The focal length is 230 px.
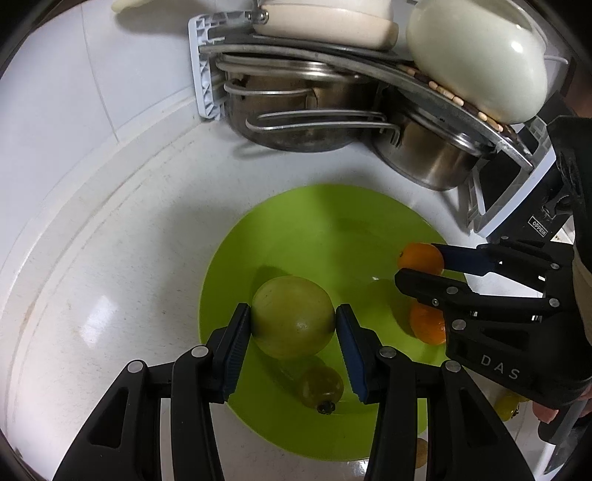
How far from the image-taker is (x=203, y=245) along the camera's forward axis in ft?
0.606

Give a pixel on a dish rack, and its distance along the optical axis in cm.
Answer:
(207, 74), 20.9 cm

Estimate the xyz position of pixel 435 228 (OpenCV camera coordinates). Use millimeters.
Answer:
(157, -26, 217)

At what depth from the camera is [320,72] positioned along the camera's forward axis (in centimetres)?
15.4

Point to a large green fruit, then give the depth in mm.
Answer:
[292, 315], 105 mm

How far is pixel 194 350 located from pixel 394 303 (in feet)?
0.492

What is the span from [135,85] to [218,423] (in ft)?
1.118

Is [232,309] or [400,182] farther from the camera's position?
[400,182]

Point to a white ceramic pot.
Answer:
[477,59]

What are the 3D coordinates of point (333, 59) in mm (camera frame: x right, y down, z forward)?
(34, -164, 142)

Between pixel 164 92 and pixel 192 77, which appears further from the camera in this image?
pixel 192 77

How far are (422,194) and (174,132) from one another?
334 mm

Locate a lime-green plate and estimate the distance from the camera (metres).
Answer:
(333, 230), 0.195 metres

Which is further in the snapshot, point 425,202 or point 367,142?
point 367,142

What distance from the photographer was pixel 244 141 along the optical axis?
262 millimetres

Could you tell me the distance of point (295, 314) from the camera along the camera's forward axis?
105mm

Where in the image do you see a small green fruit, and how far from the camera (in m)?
(321, 388), 0.111 m

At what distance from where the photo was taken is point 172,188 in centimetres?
21.5

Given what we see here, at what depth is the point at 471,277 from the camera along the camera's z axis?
19.0cm

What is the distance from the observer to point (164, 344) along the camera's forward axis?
140mm

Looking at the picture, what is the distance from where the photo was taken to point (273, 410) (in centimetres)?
11.4

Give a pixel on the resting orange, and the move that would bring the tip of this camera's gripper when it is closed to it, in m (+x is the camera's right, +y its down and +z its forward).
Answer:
[427, 325], offset (0.092, 0.017, 0.001)

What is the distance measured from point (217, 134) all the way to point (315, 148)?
0.443 feet
